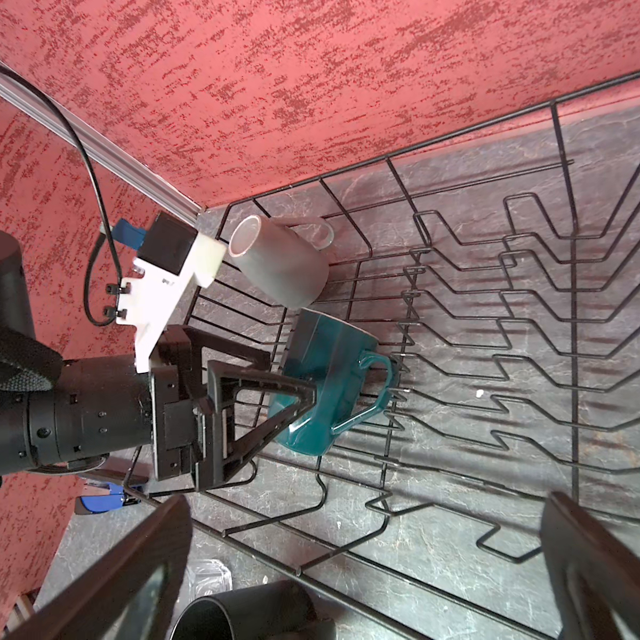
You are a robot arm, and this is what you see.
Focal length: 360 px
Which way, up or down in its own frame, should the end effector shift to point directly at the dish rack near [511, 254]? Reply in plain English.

In the gripper's frame, pointing straight at the dish rack near [511, 254] requires the gripper to move down.

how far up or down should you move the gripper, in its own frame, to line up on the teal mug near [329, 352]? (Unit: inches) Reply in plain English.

The gripper's vertical error to the teal mug near [329, 352], expressed in its own frame, is 3.5 in down.

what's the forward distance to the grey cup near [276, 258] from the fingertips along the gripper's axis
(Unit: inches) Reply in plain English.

Only counting the approach direction, the grey cup near [276, 258] is forward of the fingertip plane by 12.8 in.

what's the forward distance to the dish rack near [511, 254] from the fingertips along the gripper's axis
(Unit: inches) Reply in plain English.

Only counting the approach direction, the dish rack near [511, 254] is forward of the fingertip plane by 10.8 in.

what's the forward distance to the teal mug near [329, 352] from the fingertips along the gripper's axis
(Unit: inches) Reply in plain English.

Only counting the approach direction, the teal mug near [329, 352] is forward of the fingertip plane by 8.3 in.

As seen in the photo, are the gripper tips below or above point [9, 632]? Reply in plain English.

The gripper tips appear above point [9, 632] in the photo.

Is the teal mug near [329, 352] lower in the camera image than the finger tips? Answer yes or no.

No.

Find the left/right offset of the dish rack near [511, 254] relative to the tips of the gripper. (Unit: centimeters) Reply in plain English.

Compared with the fingertips, the dish rack near [511, 254] sits off to the side by 15.2 cm to the right.

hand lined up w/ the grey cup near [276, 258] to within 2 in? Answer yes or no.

no

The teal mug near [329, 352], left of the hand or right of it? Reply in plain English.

Aligning the TCP with the teal mug near [329, 352] requires a shift to the left.

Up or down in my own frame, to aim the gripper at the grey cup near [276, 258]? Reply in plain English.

To aim directly at the grey cup near [276, 258], the end effector must shift, in its own frame, down.

